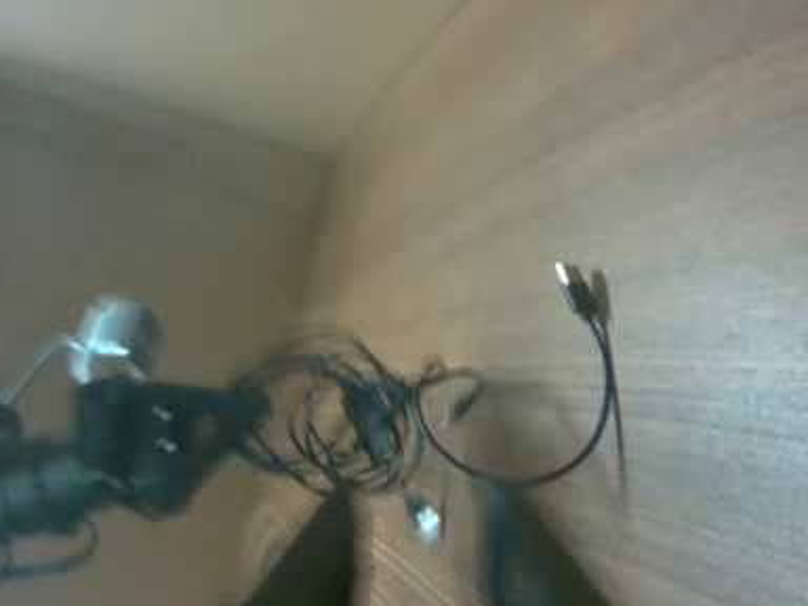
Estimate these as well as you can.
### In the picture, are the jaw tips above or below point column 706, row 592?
above

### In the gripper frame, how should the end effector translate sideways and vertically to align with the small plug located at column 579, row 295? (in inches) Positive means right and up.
[+3.3, -4.3]

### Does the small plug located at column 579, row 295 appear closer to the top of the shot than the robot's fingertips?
yes

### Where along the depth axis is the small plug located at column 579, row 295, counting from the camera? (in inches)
15.3

